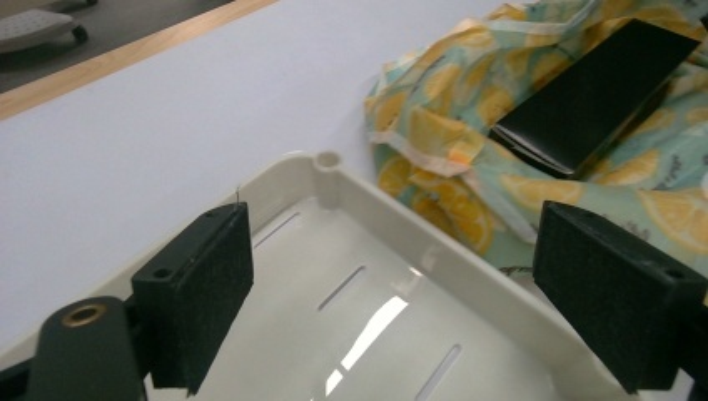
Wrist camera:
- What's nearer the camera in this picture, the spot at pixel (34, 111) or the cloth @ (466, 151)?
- the cloth @ (466, 151)
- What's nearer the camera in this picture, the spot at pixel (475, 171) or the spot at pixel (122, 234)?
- the spot at pixel (475, 171)
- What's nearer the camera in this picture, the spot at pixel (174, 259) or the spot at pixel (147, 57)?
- the spot at pixel (174, 259)
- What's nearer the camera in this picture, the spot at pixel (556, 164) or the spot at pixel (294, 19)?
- the spot at pixel (556, 164)
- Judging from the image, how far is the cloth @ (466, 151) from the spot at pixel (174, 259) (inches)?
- 5.1 inches
